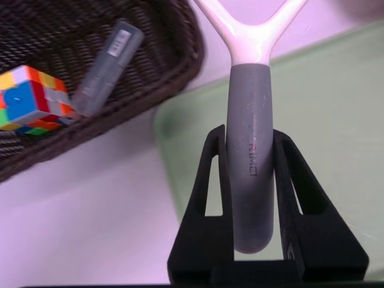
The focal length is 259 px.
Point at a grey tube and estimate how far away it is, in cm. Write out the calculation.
Position in the image: (107, 68)
Edges: (79, 114), (133, 26)
Size in pixels = sqrt((133 - 79)**2 + (114 - 26)**2) = 103 px
True size ~ 12.7 cm
Distance from the camera = focal length * true size / size in pixels = 259 * 12.7 / 103 = 31.9 cm
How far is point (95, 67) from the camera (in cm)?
31.2
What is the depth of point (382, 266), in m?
0.27
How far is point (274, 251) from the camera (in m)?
0.23
